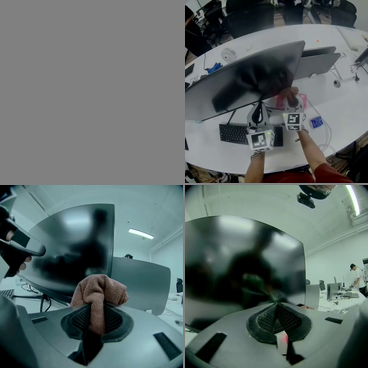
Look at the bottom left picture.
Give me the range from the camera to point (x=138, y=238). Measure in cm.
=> 181.0 cm
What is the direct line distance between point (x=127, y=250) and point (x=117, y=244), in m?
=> 0.660 m
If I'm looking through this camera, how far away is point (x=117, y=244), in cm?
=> 260.8 cm
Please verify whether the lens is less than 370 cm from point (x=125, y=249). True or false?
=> True
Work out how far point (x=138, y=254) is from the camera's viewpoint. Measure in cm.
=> 227.6 cm
